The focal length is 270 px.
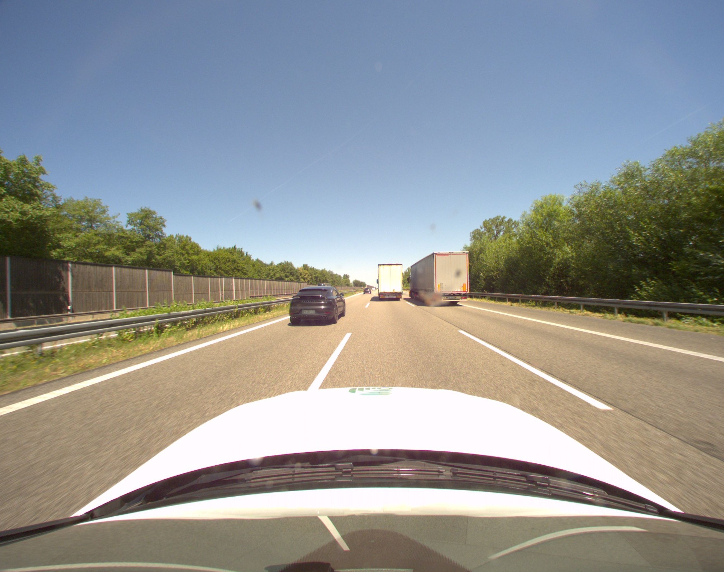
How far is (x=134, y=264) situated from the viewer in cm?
3780

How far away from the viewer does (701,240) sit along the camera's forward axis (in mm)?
11849

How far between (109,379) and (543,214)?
86.6 feet

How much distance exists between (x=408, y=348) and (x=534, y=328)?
16.9 ft

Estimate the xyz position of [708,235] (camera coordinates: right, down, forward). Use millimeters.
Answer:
(14124, -2022, 11215)

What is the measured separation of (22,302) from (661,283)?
41013mm

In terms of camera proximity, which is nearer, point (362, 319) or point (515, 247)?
point (362, 319)

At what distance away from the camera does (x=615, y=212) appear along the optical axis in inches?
568

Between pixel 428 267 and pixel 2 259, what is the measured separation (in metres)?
32.2

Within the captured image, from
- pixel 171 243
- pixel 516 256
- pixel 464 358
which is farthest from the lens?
pixel 171 243

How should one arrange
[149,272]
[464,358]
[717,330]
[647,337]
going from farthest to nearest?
[149,272] → [717,330] → [647,337] → [464,358]

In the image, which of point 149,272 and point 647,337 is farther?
point 149,272

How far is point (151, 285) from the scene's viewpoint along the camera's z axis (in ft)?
109

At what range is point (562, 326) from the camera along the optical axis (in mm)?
9494

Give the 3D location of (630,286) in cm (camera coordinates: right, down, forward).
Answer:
(1387, 10, 1428)

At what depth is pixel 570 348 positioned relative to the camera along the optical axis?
20.5 feet

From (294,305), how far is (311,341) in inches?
70.8

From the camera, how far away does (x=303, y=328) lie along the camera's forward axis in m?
10.4

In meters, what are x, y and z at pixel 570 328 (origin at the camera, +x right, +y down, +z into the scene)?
(6.81, 1.44, 9.05)

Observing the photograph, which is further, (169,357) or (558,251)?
(558,251)

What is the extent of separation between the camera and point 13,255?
822 inches

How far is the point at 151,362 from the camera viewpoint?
590 centimetres

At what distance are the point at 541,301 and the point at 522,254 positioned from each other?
18.4 feet
